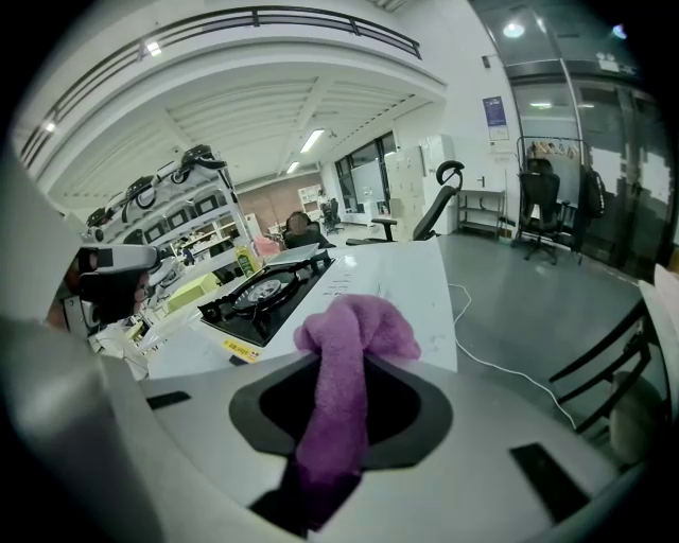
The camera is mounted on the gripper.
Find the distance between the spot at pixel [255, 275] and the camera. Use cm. approximately 37.4 cm
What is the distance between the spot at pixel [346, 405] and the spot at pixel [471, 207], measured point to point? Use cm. approximately 320.4 cm
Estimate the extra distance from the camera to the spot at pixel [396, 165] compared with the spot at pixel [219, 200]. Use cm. approximately 158.2 cm
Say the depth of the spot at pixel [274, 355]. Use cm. approximately 14.4 cm
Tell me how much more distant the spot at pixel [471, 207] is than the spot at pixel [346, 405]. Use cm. approximately 208.6 cm
